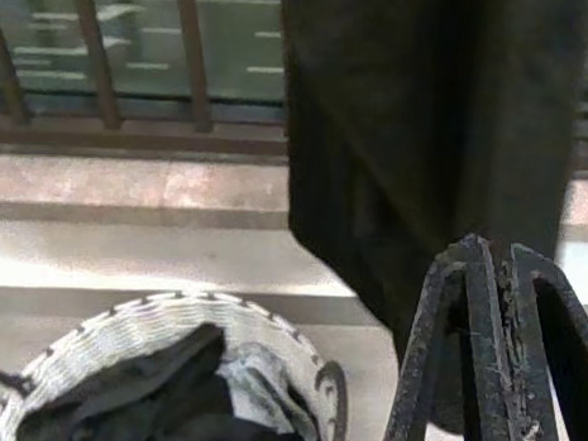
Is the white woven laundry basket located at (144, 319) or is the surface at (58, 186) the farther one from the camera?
surface at (58, 186)
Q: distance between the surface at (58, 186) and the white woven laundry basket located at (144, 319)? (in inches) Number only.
12.3
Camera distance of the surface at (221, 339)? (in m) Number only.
0.995
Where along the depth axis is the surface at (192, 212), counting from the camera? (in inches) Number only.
46.4
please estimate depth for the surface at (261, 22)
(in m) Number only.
1.122
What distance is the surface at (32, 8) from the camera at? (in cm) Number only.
113.9
